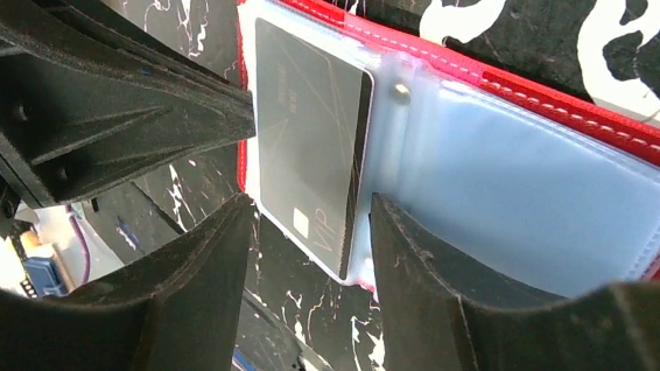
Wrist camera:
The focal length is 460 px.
Q: Panning which way, right or left, would be a mistake if you want the card holder at (566, 212) centred in the shot?
(A) right
(B) left
A: (B) left
Q: Taking x to grow rightward, would the offset dx = x_object - x_centre for the card holder at (566, 212) be positive or negative?
(A) negative
(B) positive
A: (B) positive
